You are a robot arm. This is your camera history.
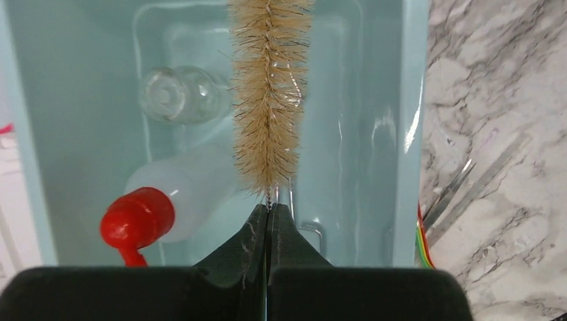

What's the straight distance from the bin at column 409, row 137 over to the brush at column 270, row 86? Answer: They're about 0.072 metres apart.
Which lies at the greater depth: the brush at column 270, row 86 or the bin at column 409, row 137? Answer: The bin is farther.
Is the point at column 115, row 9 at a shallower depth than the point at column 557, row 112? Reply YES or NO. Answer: YES
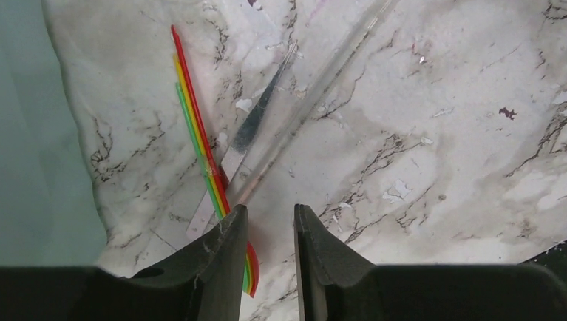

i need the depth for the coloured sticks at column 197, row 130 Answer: Somewhere near 0.158 metres.
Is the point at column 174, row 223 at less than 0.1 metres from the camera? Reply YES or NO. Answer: NO
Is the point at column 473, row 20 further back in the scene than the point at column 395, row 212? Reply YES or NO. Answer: NO
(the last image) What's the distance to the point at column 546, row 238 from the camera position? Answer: It's 0.183 metres away.
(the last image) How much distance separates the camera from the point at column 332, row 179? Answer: It's about 0.173 metres away.
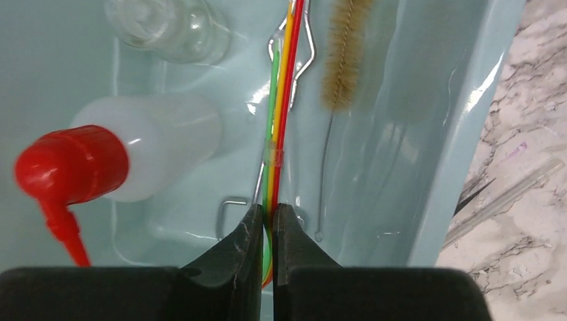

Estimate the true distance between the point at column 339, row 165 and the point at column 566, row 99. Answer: It comes to 0.170 metres.
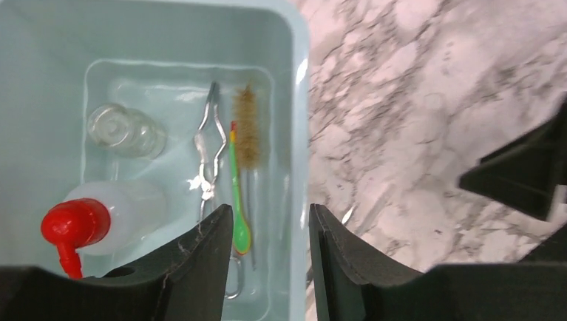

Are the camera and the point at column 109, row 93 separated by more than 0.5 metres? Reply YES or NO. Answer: NO
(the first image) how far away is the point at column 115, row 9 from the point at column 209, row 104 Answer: They're about 0.092 metres apart.
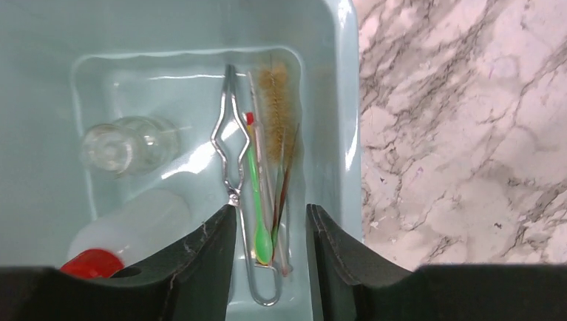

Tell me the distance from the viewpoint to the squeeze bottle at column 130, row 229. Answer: The squeeze bottle at column 130, row 229 sits about 0.217 metres away.
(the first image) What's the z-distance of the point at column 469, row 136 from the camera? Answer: Maybe 0.281 metres.
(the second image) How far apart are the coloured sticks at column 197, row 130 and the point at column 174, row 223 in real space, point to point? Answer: I'd say 0.061 metres.
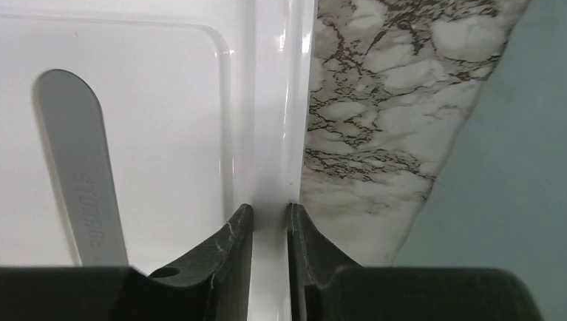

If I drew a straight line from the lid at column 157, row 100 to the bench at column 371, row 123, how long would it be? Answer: I'd say 0.121 metres.
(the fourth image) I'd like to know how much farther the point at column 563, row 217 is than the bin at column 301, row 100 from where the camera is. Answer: Estimated 0.176 metres.
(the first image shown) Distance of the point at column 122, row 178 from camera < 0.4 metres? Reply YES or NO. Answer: YES
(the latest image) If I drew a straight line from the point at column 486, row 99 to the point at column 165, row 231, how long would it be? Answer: Around 0.204 metres, point to point.
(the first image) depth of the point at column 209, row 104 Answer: Roughly 0.258 metres.
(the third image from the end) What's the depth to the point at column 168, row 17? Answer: About 0.233 metres from the camera.
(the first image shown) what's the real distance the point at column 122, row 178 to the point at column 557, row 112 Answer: It's about 0.360 metres.
